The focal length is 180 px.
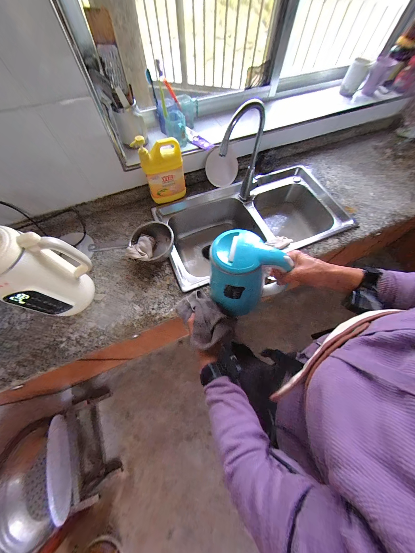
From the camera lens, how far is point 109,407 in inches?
44.63

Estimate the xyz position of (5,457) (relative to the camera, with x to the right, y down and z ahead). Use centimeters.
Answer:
(-72.7, 64.9, 65.1)

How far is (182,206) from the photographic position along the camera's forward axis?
81.5cm

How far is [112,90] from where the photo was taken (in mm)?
601

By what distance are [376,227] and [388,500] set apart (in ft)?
3.155

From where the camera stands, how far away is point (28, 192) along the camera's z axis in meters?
0.657

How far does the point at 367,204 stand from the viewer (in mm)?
828

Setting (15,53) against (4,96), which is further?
(4,96)

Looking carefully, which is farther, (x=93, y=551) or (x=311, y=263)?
(x=93, y=551)

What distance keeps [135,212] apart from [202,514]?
1.571 meters

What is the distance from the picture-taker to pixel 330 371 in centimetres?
24.0

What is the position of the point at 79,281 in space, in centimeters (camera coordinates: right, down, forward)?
(-37.1, 1.4, 52.5)

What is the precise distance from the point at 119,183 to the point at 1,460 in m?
1.098

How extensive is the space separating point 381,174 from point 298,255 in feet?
3.328

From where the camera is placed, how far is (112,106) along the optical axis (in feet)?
2.121

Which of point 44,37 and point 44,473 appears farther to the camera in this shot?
point 44,473

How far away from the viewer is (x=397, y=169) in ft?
3.172

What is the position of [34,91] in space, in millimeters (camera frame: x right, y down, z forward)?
(-475, -509, 497)

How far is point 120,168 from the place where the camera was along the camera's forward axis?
2.280ft

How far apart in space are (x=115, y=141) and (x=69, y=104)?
14.0 centimetres

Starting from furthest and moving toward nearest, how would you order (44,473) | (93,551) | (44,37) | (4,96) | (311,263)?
(93,551), (44,473), (4,96), (44,37), (311,263)

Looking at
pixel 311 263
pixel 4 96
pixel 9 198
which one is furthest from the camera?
pixel 9 198

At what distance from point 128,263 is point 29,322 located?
35.9 cm
